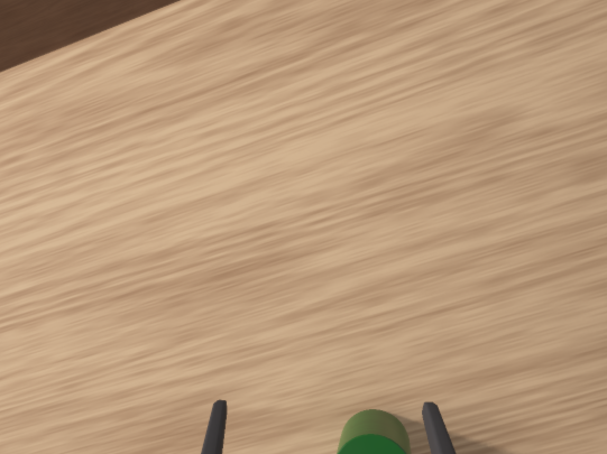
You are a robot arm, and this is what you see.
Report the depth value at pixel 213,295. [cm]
Approximately 23.4cm.
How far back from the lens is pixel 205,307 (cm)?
Approximately 23.4cm.
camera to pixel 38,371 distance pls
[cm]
Approximately 24.4cm.
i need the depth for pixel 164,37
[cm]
Approximately 24.5cm.
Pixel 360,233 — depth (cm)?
Approximately 22.6cm.
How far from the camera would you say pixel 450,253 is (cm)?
Approximately 22.1cm.
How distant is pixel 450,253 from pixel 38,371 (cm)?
Approximately 18.8cm.
